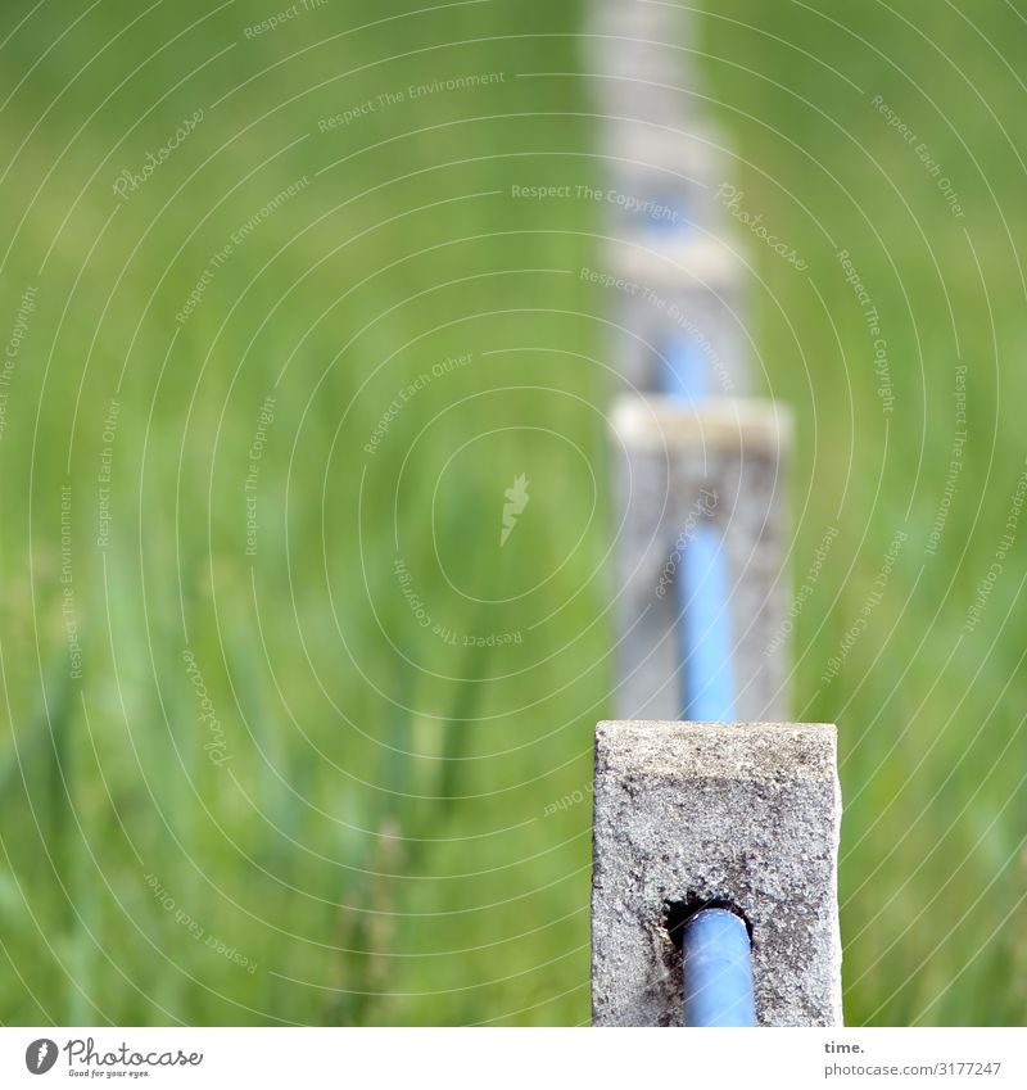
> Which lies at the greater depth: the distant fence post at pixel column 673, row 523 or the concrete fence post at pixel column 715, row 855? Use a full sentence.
Between the concrete fence post at pixel column 715, row 855 and the distant fence post at pixel column 673, row 523, the one that lies farther from the camera is the distant fence post.
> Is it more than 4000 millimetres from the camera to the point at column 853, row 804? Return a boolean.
False
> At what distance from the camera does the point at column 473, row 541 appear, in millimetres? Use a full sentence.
The point at column 473, row 541 sits 2482 millimetres from the camera.
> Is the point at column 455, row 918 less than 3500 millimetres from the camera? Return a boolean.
True
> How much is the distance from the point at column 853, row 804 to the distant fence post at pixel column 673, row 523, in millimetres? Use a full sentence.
The distant fence post at pixel column 673, row 523 lies at a distance from the point at column 853, row 804 of about 265 millimetres.
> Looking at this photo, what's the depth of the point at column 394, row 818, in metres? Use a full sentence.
The point at column 394, row 818 lies at roughly 1.862 metres from the camera.
